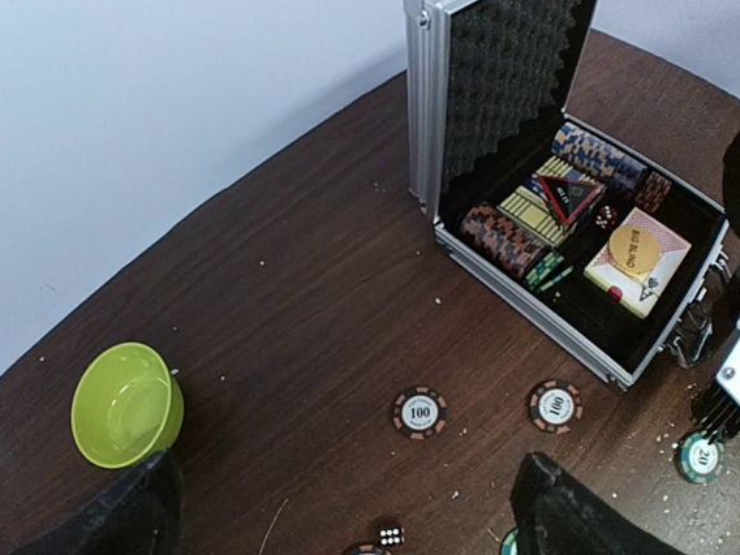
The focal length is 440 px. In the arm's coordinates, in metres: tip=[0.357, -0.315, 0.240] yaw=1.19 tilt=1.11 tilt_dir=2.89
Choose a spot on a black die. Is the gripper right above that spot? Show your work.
Black die: at (390, 536)
Going straight down, the gripper lands at: (423, 524)
Gap right in the image ≈ -0.022 m
Gap up in the image ≈ -0.008 m
Image right, in the arm's axes = (cos(yaw), sin(yaw)) = (cos(1.19), sin(1.19)) = (0.372, 0.928)
Image up, in the arm's axes = (-sin(yaw), cos(yaw)) = (-0.928, 0.372)
Move = gap right × image right + gap up × image up = -0.022 × (0.372, 0.928) + (-0.008) × (-0.928, 0.372) = (-0.001, -0.023) m
Goal = tip + move = (0.357, -0.315) + (-0.001, -0.023) = (0.356, -0.338) m
Length of the move = √((-0.001)² + (-0.023)²) = 0.023 m
Lined up (within 0.02 m)? 0.023 ≥ 0.02, so no
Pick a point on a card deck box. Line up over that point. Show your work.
Card deck box: at (649, 289)
Going straight down, the gripper lands at: (423, 524)
Gap right in the image ≈ 0.199 m
Gap up in the image ≈ 0.145 m
Image right, in the arm's axes = (cos(yaw), sin(yaw)) = (cos(1.19), sin(1.19)) = (0.372, 0.928)
Image up, in the arm's axes = (-sin(yaw), cos(yaw)) = (-0.928, 0.372)
Move = gap right × image right + gap up × image up = 0.199 × (0.372, 0.928) + 0.145 × (-0.928, 0.372) = (-0.061, 0.239) m
Goal = tip + move = (0.357, -0.315) + (-0.061, 0.239) = (0.296, -0.076) m
Length of the move = √((-0.061)² + 0.239²) = 0.247 m
Lined up already (within 0.02 m)? 0.247 ≥ 0.02, so no
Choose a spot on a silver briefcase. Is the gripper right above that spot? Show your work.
Silver briefcase: at (507, 73)
Going straight down, the gripper lands at: (423, 524)
Gap right in the image ≈ 0.107 m
Gap up in the image ≈ 0.284 m
Image right, in the arm's axes = (cos(yaw), sin(yaw)) = (cos(1.19), sin(1.19)) = (0.372, 0.928)
Image up, in the arm's axes = (-sin(yaw), cos(yaw)) = (-0.928, 0.372)
Move = gap right × image right + gap up × image up = 0.107 × (0.372, 0.928) + 0.284 × (-0.928, 0.372) = (-0.224, 0.205) m
Goal = tip + move = (0.357, -0.315) + (-0.224, 0.205) = (0.133, -0.110) m
Length of the move = √((-0.224)² + 0.205²) = 0.304 m
Lined up (within 0.02 m)? 0.304 ≥ 0.02, so no
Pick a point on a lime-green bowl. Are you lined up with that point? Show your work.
Lime-green bowl: at (127, 404)
Going straight down, the gripper lands at: (423, 524)
Gap right in the image ≈ -0.266 m
Gap up in the image ≈ 0.096 m
Image right, in the arm's axes = (cos(yaw), sin(yaw)) = (cos(1.19), sin(1.19)) = (0.372, 0.928)
Image up, in the arm's axes = (-sin(yaw), cos(yaw)) = (-0.928, 0.372)
Move = gap right × image right + gap up × image up = -0.266 × (0.372, 0.928) + 0.096 × (-0.928, 0.372) = (-0.188, -0.211) m
Goal = tip + move = (0.357, -0.315) + (-0.188, -0.211) = (0.169, -0.526) m
Length of the move = √((-0.188)² + (-0.211)²) = 0.283 m
Lined up (within 0.02 m)? 0.283 ≥ 0.02, so no
